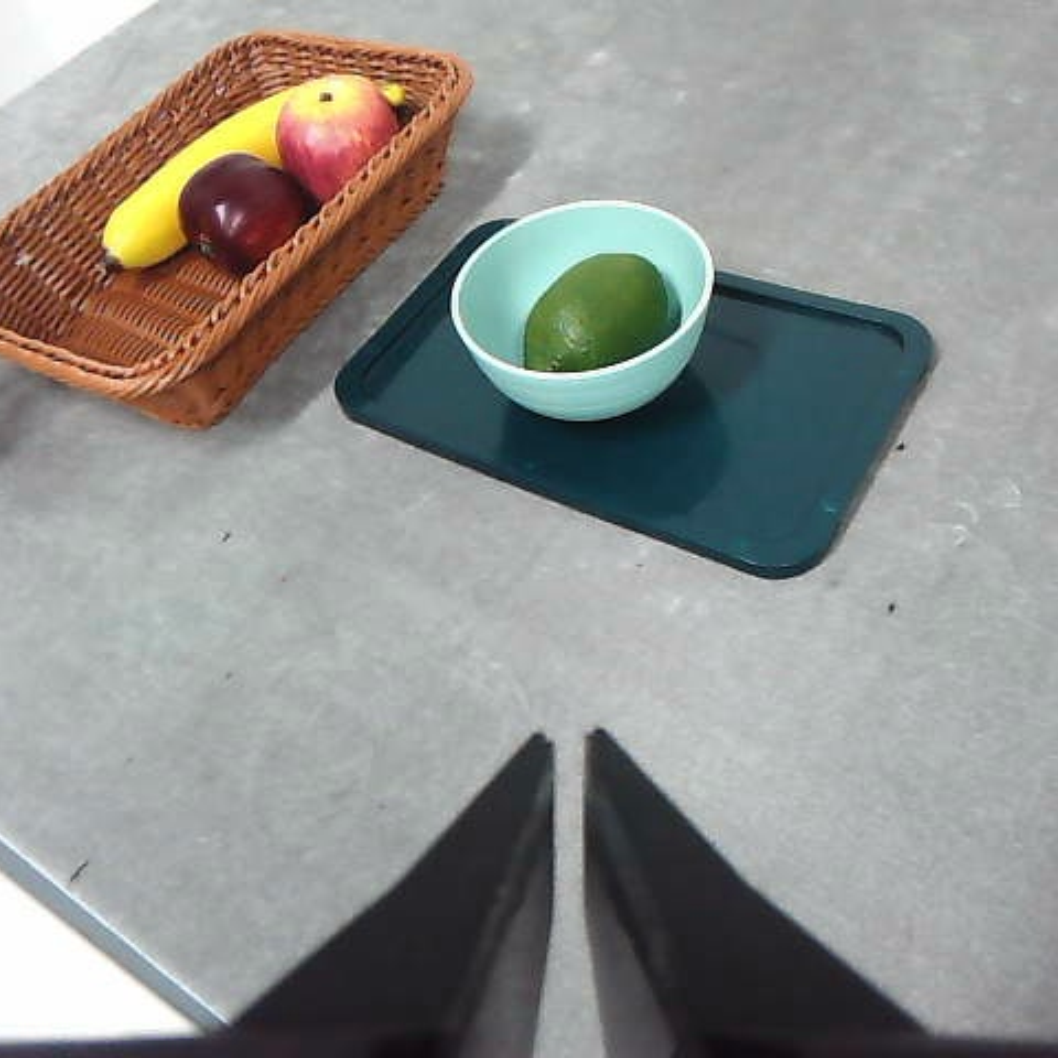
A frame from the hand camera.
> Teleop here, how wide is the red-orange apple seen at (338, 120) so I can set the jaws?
That'd be about 7.1 centimeters.
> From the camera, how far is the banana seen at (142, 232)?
Maybe 56.2 centimeters.
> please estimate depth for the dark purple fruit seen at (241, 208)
It's about 53.2 centimeters away.
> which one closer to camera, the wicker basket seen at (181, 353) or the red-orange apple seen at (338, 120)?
Pretty sure it's the wicker basket.
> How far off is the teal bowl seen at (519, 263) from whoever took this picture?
Somewhere near 47.3 centimeters.
